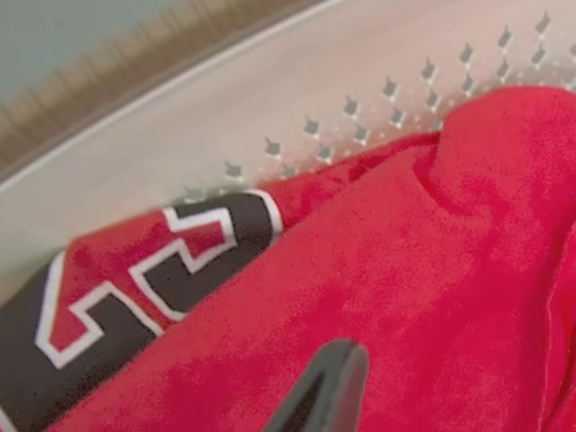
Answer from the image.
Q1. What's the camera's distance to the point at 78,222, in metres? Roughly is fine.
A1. Estimated at 0.19 metres.

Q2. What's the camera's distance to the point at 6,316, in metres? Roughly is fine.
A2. Estimated at 0.18 metres.

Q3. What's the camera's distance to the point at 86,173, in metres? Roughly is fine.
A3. Estimated at 0.18 metres.

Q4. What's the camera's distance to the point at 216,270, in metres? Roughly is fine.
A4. Estimated at 0.20 metres.

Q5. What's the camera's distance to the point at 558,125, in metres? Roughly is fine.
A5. Estimated at 0.20 metres.

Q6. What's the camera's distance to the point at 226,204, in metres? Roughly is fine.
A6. Estimated at 0.20 metres.

